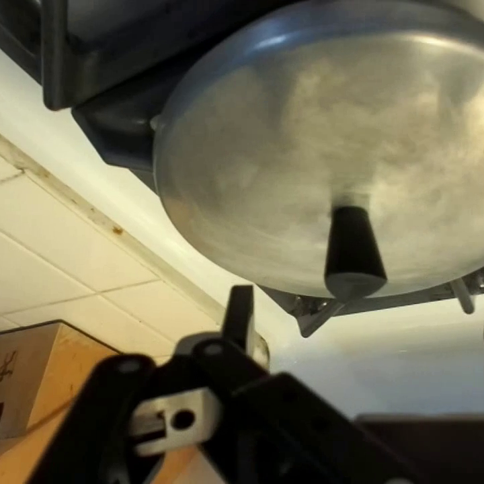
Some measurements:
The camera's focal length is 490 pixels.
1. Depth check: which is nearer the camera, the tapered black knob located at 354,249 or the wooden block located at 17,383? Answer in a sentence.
For the tapered black knob located at 354,249 versus the wooden block located at 17,383, closer to the camera is the tapered black knob.
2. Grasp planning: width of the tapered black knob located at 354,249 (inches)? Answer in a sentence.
The tapered black knob located at 354,249 has a width of 0.8 inches.
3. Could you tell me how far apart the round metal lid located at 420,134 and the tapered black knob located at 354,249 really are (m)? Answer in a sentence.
From the round metal lid located at 420,134 to the tapered black knob located at 354,249 it is 0.045 meters.
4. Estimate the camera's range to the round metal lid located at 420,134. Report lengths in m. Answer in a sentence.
The range from the camera to the round metal lid located at 420,134 is 0.160 meters.
